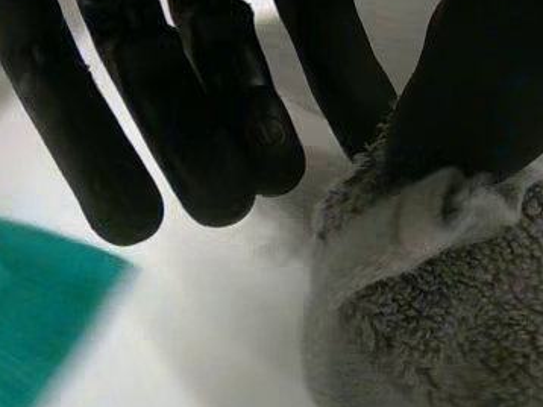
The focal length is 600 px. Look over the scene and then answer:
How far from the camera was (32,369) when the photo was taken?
0.942ft

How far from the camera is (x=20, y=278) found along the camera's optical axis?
337mm

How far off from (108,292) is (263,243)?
87 mm

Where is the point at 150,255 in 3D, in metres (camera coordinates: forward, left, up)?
(0.298, 0.060, -0.026)

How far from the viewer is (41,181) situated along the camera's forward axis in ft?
1.416

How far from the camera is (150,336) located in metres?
0.262

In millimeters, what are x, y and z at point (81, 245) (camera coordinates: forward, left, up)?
(332, 106, -23)

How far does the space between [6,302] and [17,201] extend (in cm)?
12.3

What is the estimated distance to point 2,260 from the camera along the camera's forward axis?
356 mm

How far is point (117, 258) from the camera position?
30.9 centimetres

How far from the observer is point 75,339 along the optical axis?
28.5 centimetres

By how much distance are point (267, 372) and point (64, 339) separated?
0.394 feet

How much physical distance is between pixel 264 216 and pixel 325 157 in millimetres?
40

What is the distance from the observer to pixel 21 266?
34.5 centimetres

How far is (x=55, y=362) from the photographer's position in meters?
0.282

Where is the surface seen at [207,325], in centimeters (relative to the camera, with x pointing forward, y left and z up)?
(25.1, 2.7, -5.2)
